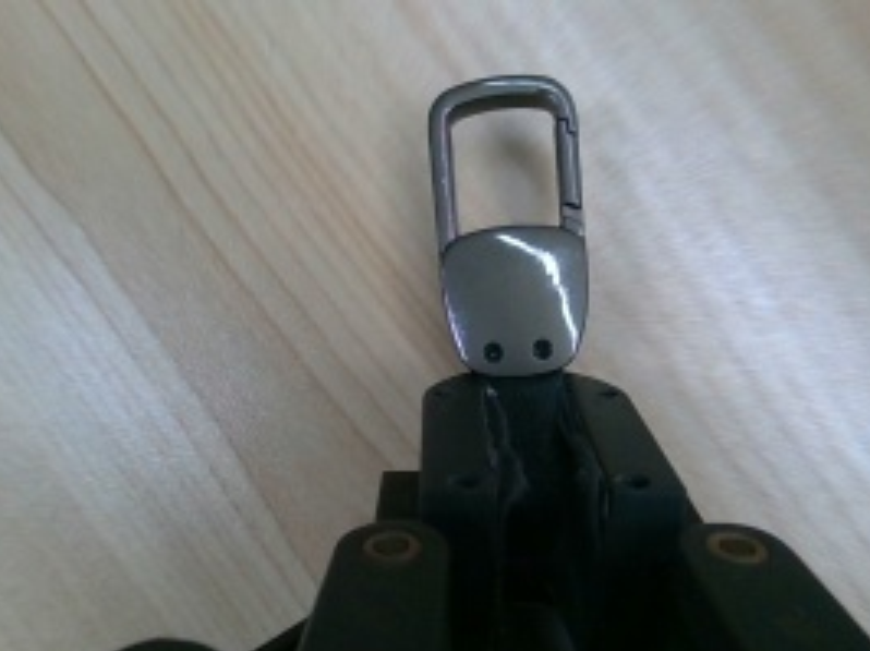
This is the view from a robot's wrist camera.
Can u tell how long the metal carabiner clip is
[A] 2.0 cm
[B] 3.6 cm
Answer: [B]
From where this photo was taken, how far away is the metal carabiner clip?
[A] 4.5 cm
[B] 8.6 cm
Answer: [B]
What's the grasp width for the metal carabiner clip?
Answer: 1.8 cm.
